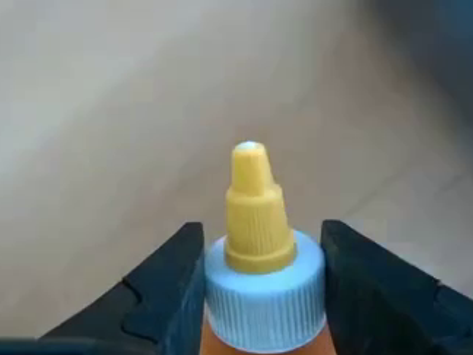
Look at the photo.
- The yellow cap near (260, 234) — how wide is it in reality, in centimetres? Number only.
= 1.1
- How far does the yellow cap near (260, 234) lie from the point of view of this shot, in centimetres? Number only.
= 9.2
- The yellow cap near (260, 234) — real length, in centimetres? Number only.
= 2.5
